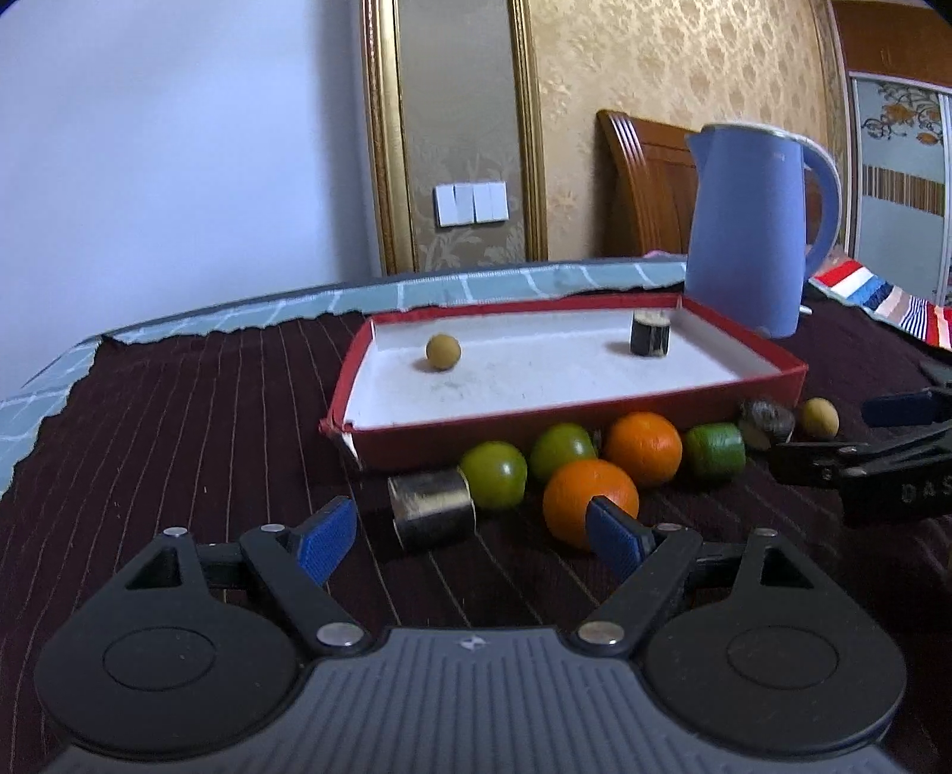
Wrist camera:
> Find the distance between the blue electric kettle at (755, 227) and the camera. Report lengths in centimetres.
36.9 centimetres.
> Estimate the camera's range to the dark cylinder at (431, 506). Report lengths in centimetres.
18.5 centimetres.
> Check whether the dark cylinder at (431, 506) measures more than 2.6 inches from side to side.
No.
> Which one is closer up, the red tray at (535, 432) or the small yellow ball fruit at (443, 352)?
The red tray.
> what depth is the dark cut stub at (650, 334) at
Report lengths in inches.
13.7 inches.
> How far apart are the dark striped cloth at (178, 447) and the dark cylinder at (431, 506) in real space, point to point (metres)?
0.222 metres.
